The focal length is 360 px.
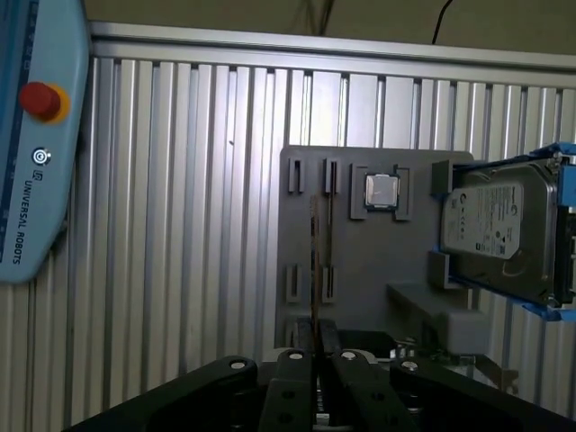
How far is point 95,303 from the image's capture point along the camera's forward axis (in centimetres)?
37.2

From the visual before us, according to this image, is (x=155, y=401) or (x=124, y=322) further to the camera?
(x=124, y=322)

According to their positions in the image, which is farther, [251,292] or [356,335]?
[251,292]

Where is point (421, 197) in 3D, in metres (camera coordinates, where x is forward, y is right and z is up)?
(0.375, 0.140, 0.024)

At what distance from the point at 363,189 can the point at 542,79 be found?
0.778 feet

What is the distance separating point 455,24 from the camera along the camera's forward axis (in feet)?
1.34

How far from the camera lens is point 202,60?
37.0 cm

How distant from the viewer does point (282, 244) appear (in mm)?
373

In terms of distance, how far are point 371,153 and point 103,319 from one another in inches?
13.04

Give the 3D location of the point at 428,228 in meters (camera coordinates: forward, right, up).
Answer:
(0.376, 0.149, -0.009)

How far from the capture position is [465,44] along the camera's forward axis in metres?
0.40

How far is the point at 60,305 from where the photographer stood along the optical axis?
370mm

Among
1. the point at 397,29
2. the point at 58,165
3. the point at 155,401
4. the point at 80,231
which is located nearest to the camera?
the point at 155,401

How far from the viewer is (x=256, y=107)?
0.37 m

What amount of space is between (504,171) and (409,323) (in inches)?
7.24

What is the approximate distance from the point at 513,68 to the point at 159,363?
19.60 inches

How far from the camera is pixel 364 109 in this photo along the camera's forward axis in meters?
0.38

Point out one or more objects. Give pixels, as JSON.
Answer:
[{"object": "dark cable", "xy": [437, 29]}]
